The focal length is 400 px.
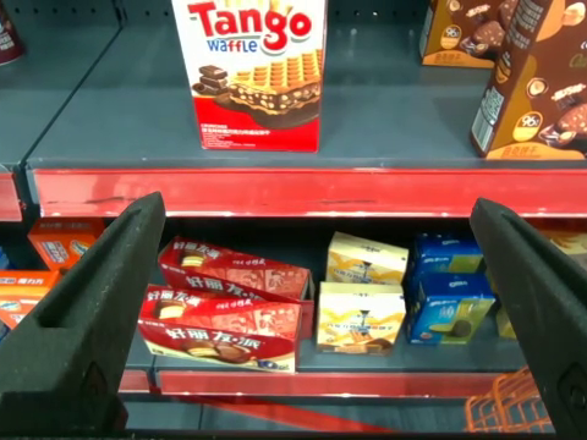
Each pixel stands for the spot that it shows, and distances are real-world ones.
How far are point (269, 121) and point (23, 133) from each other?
24.2 cm

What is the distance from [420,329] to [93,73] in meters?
0.60

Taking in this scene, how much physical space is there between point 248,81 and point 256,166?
0.07m

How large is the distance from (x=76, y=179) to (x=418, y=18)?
0.50m

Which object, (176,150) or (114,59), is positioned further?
(114,59)

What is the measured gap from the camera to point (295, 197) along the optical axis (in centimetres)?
36.6

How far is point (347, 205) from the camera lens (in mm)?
369

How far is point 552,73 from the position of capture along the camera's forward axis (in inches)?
12.20

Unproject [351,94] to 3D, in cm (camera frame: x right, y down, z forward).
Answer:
(6.1, -13.6, 43.4)

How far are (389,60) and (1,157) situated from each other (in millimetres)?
425

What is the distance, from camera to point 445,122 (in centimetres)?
39.8

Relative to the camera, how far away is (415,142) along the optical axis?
0.38 m

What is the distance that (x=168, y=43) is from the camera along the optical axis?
51.5cm

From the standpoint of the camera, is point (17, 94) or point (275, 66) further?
point (17, 94)

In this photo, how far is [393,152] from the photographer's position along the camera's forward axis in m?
0.36

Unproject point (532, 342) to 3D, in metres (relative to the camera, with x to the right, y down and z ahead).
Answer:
(0.056, 0.029, 0.094)

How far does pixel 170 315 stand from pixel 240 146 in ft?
1.07

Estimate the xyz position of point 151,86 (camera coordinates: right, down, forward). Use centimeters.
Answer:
(-15.9, -14.9, 44.2)

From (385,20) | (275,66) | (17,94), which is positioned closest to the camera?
(275,66)

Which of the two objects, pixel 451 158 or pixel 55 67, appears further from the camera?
pixel 55 67

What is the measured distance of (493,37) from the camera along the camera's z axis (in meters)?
0.46

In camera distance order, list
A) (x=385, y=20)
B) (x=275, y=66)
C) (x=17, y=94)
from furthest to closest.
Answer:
(x=385, y=20), (x=17, y=94), (x=275, y=66)

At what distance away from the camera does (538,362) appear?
9.2cm
